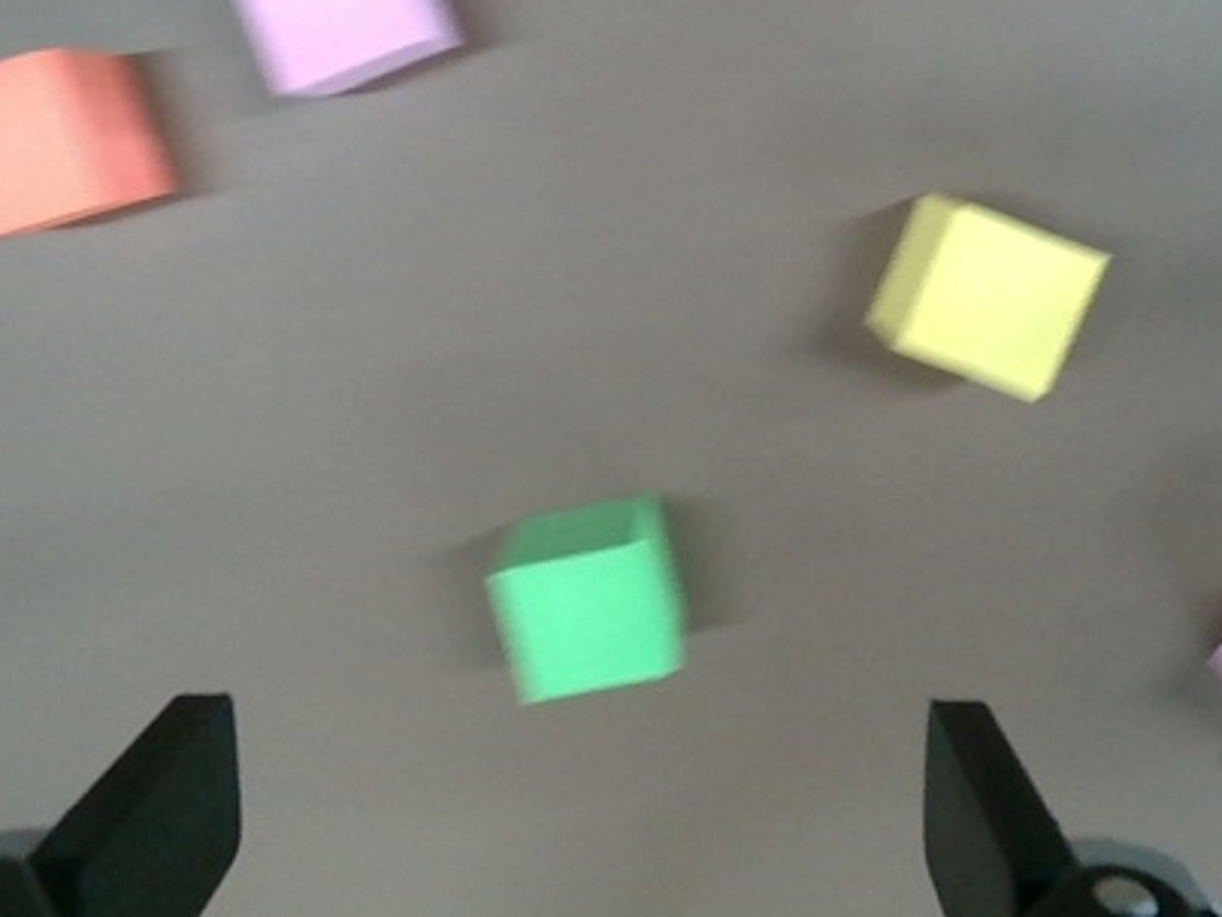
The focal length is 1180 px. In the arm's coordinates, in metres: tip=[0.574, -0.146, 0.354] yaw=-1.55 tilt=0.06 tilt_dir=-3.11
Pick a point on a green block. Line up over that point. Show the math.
Green block: pixel (585, 597)
Where the gripper would land: (630, 341)
Offset right in the picture ≈ -0.020 m
Offset up in the picture ≈ -0.097 m
Picture right, in the arm's axes = (cos(yaw), sin(yaw)) = (cos(-1.55), sin(-1.55)) = (0.021, -1.000)
Picture up, in the arm's axes = (-sin(yaw), cos(yaw)) = (1.000, 0.021)
Move = offset right × picture right + offset up × picture up = -0.020 × (0.021, -1.000) + (-0.097) × (1.000, 0.021) = (-0.097, 0.018) m
Target = tip + move = (0.574, -0.146) + (-0.097, 0.018) = (0.477, -0.128) m
Length of the move = √((-0.097)² + 0.018²) = 0.099 m
Already lined up (within 0.02 m)? 0.099 ≥ 0.02, so no
